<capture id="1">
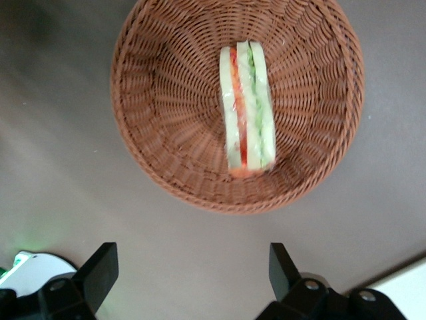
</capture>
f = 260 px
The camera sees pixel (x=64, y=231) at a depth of 20 inches.
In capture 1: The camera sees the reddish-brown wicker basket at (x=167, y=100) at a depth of 14 inches.
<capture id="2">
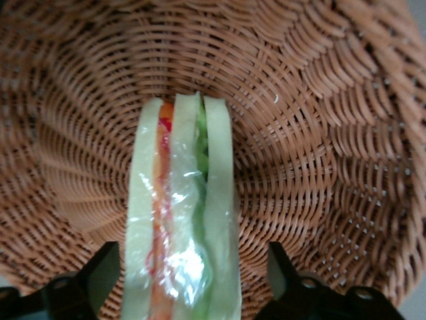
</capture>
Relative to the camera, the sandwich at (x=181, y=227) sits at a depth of 4 inches.
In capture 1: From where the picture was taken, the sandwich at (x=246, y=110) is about 10 inches away.
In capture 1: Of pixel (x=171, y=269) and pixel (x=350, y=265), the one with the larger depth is pixel (x=171, y=269).
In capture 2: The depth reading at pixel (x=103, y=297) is 5 inches.
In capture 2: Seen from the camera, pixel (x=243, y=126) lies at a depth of 6 inches.
